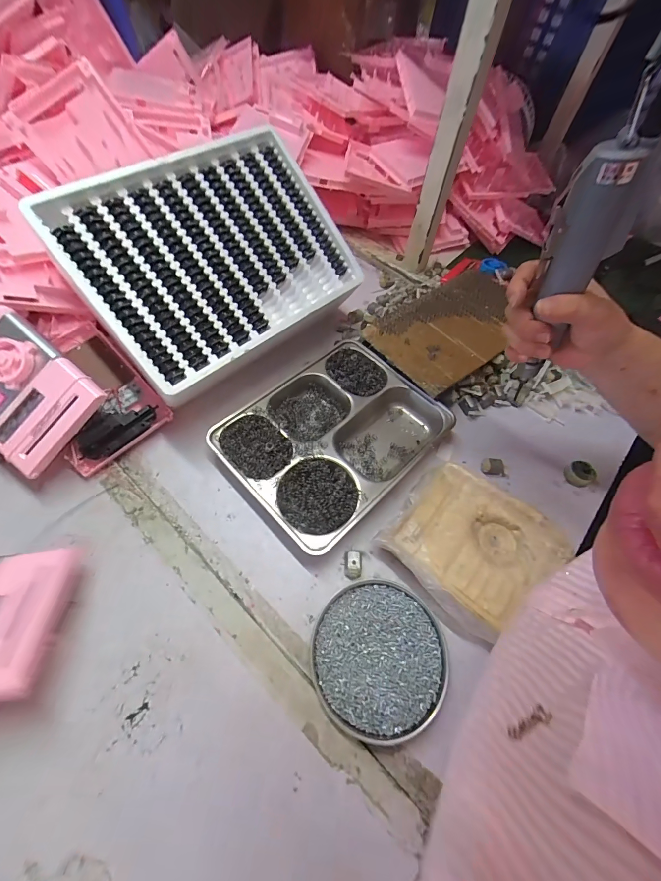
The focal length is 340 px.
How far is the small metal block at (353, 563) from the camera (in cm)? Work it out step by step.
Opposite edges: (353, 550), (352, 580)
Physical size: about 3.5 cm
Size in the image = sqrt((353 - 352)^2 + (580 - 550)^2) = 30 px
Distance from the camera = focal length * physical size / size in the image = 340 * 3.5 / 30 = 39.7 cm
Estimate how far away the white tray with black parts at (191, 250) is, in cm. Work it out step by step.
Opposite edges: (90, 310), (304, 174)
Physical size: about 33.9 cm
Size in the image = sqrt((304 - 90)^2 + (310 - 174)^2) = 254 px
Distance from the camera = focal length * physical size / size in the image = 340 * 33.9 / 254 = 45.4 cm
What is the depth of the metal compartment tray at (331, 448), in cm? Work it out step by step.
Opposite edges: (390, 366), (256, 501)
Physical size: about 26.4 cm
Size in the image = sqrt((390 - 256)^2 + (501 - 366)^2) = 190 px
Distance from the camera = focal length * physical size / size in the image = 340 * 26.4 / 190 = 47.2 cm
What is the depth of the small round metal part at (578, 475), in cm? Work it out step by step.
Opposite edges: (563, 474), (596, 474)
Physical size: about 4.6 cm
Size in the image = 596 - 563 = 33 px
Distance from the camera = focal length * physical size / size in the image = 340 * 4.6 / 33 = 47.4 cm
